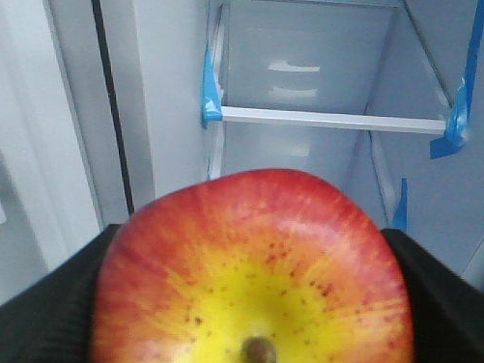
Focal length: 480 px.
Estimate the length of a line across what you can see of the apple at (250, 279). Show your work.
True size ~ 5.8 cm
Endpoints: (98, 279), (402, 279)
Size in the image = 402 - 98 = 304 px
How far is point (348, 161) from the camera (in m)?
1.065
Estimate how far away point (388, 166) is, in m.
0.847
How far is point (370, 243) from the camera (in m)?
0.095
